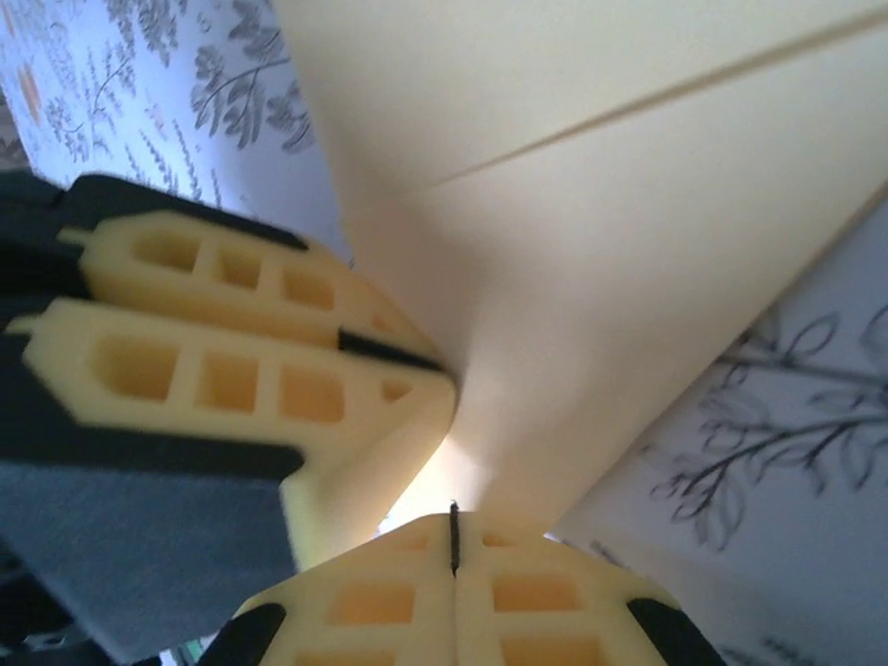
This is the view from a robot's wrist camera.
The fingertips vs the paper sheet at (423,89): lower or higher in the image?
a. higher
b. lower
b. lower
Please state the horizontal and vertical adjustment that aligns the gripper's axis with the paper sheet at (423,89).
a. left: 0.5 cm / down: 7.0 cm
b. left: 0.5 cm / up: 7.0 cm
b. left: 0.5 cm / up: 7.0 cm
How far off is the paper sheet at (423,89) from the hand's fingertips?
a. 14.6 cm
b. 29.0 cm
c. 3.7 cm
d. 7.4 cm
d. 7.4 cm
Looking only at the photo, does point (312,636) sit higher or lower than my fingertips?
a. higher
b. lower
b. lower
